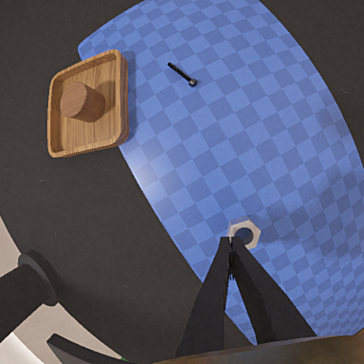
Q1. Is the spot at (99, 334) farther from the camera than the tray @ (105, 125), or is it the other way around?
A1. the spot at (99, 334)

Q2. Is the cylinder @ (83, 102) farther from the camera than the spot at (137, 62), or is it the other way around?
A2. the spot at (137, 62)

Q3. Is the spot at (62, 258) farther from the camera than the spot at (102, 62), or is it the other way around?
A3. the spot at (62, 258)

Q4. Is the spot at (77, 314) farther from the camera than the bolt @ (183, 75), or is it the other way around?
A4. the spot at (77, 314)

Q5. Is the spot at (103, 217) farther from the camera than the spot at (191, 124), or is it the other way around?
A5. the spot at (103, 217)

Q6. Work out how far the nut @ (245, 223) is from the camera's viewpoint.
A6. approx. 143 mm

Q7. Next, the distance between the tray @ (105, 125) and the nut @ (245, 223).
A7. approx. 151 mm

